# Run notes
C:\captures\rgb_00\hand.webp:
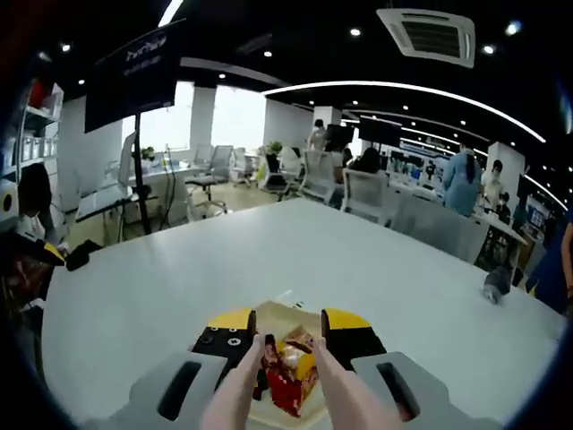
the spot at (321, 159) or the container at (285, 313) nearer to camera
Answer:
The container at (285, 313).
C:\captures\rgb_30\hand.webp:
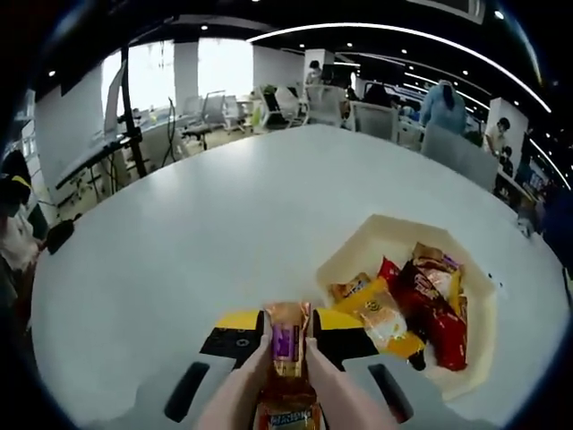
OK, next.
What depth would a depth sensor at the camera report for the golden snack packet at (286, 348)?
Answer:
About 8.6 cm.
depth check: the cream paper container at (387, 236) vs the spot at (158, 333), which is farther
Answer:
The cream paper container at (387, 236).
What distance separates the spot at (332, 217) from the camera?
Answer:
About 25.2 cm.
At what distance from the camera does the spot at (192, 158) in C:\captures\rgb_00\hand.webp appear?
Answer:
About 406.1 cm.
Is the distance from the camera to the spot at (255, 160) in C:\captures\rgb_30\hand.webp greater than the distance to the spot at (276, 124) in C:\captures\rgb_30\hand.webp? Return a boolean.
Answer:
False
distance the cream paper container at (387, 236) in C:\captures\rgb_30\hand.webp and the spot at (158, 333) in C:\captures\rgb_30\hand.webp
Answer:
About 25.6 cm.
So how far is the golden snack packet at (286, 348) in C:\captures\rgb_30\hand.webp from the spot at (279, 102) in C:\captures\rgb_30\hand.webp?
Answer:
About 331.3 cm.
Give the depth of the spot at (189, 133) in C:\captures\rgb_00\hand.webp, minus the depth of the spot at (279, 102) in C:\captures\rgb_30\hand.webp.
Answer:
111.3 cm.
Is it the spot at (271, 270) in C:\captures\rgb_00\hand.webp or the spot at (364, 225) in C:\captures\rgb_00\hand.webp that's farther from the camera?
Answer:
The spot at (364, 225) in C:\captures\rgb_00\hand.webp.
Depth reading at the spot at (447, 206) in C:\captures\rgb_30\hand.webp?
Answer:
About 30.0 cm.
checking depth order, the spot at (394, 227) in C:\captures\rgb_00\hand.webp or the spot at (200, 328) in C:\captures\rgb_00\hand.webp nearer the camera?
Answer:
The spot at (200, 328) in C:\captures\rgb_00\hand.webp.
